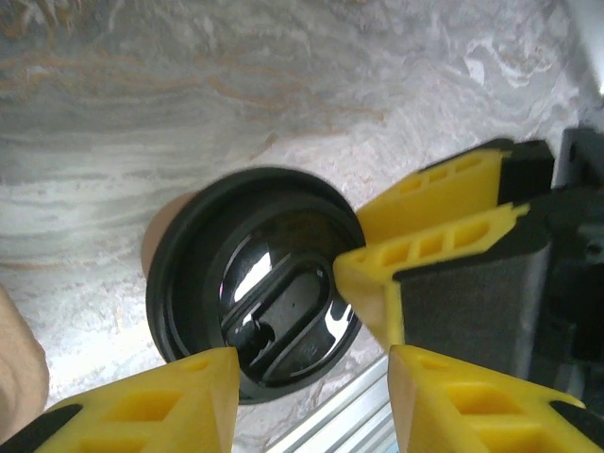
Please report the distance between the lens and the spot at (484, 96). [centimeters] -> 35.7 cm
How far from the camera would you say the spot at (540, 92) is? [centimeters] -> 41.8 cm
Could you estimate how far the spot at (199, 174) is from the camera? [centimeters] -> 20.8 cm
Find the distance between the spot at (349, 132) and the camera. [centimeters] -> 26.5 cm
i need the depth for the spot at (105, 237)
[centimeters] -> 18.4 cm
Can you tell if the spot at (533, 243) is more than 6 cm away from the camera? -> yes
